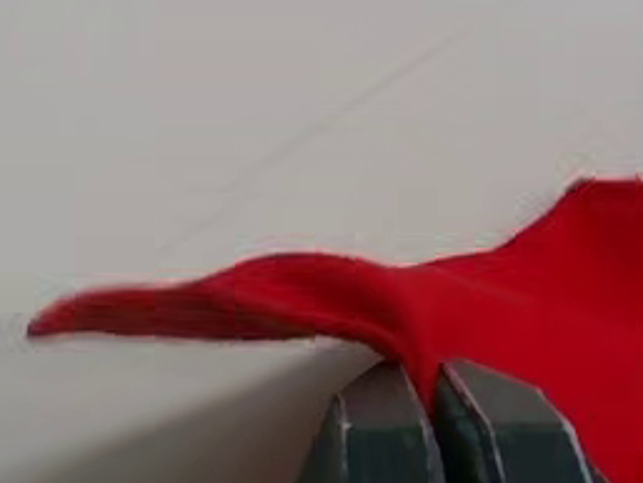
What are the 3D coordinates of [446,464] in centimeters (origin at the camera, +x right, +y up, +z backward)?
(1.0, -1.7, -7.4)

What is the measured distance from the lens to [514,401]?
7.6cm

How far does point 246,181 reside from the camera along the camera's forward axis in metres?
0.19

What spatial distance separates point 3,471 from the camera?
0.424ft

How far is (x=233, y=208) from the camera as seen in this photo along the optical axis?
183 mm

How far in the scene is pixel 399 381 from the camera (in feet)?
0.27

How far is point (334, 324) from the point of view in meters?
0.09

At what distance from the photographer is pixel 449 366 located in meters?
0.08

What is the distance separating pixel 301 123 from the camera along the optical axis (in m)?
0.21

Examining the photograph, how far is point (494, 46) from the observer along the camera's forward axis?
23.2 cm
